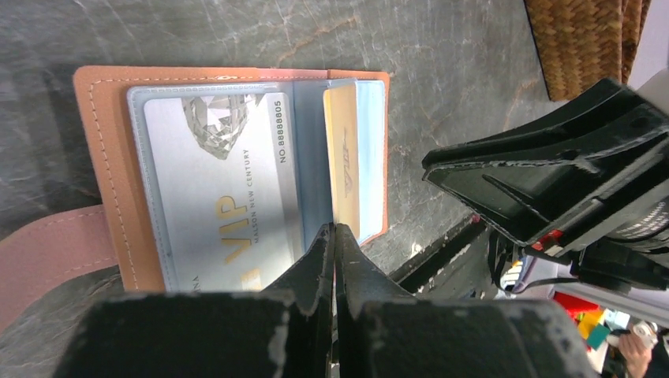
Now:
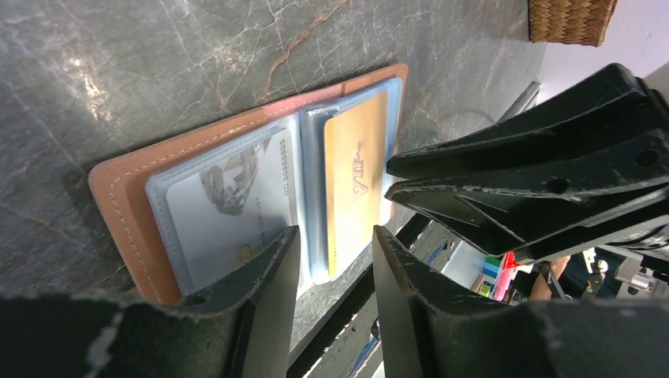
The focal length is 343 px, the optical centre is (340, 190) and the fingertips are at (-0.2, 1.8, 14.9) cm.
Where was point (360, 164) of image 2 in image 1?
[347, 154]
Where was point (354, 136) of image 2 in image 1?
[342, 119]
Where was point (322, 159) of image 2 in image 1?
[321, 124]
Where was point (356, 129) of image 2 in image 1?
[343, 113]
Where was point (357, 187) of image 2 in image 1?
[347, 178]
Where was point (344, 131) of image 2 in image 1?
[336, 108]
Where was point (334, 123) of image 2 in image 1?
[330, 95]
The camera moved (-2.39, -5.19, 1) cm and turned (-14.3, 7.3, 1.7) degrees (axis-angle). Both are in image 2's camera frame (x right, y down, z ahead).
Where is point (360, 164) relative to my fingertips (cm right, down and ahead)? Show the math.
Same point in image 1: (347, 154)
Lens distortion: small
Without the rotation = (347, 154) rotated by (14.3, -7.3, -1.7) degrees = (300, 63)
Disparity in y = 63 - 164 = -101 px
Pixels from centre = 63 - 190 = -127 px
Depth = (focal length * move down - pixels from centre * move ahead) / disparity = (343 * (-5.19) - (-127) * 1) / (-101) = (-1780.17 - (-127)) / (-101) = -1653.17 / (-101) = 16.4 cm
Right of the camera = (x - centre x) * depth / focal length = (360 - 340) * 16.4 / 343 = 1.0 cm
Down from the camera = (y - centre y) * depth / focal length = (164 - 190) * 16.4 / 343 = -1.2 cm
Offset = (right, down, depth) - fingertips = (1.0, -1.2, 16.4) - (-0.2, 1.8, 14.9) = (1.2, -3.0, 1.5) cm
Between the fingers? no
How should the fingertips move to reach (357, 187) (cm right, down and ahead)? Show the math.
Same point in image 1: (347, 178)
Lens distortion: small
Without the rotation = (347, 178) rotated by (14.3, -7.3, -1.7) degrees = (301, 90)
Disparity in y = 90 - 187 = -97 px
Pixels from centre = 90 - 190 = -100 px
Depth = (focal length * move down - pixels from centre * move ahead) / disparity = (343 * (-5.19) - (-100) * 1) / (-97) = (-1780.17 - (-100)) / (-97) = -1680.17 / (-97) = 17.3 cm
Right of the camera = (x - centre x) * depth / focal length = (357 - 340) * 17.3 / 343 = 0.9 cm
Down from the camera = (y - centre y) * depth / focal length = (187 - 190) * 17.3 / 343 = -0.2 cm
Offset = (right, down, depth) - fingertips = (0.9, -0.2, 17.3) - (-0.2, 1.8, 14.9) = (1.1, -2.0, 2.4) cm
Between the fingers? no
